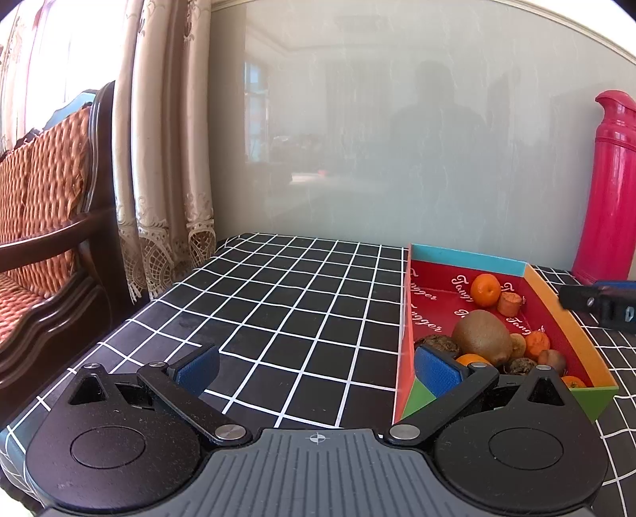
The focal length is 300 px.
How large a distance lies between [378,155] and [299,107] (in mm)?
180

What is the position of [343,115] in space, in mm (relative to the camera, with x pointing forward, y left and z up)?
(498, -46, 296)

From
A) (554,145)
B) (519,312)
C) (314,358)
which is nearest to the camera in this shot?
(314,358)

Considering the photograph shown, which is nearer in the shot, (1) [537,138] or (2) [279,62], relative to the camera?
(1) [537,138]

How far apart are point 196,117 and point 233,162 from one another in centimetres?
13.4

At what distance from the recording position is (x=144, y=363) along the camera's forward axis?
0.225m

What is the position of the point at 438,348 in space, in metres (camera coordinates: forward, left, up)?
(0.215, -0.094, -0.058)

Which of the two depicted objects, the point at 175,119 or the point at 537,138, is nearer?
the point at 537,138

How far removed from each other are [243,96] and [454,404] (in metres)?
0.637

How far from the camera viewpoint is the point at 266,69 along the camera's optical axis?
0.489m

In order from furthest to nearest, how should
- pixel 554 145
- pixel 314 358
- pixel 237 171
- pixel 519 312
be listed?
pixel 237 171 → pixel 554 145 → pixel 519 312 → pixel 314 358

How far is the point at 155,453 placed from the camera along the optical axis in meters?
0.047

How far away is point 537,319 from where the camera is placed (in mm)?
269

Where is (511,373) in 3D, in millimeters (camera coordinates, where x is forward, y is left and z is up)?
(186, -150, -77)

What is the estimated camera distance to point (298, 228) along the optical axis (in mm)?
607

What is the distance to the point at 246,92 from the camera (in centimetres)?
51.8

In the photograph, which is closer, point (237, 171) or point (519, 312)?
point (519, 312)

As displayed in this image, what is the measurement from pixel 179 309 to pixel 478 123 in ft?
1.851

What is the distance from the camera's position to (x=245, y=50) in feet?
1.571

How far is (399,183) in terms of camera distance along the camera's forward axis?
521 millimetres

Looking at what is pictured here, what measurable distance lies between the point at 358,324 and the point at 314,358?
70 mm

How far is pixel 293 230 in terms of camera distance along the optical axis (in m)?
0.613

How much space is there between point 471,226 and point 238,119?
51.5cm
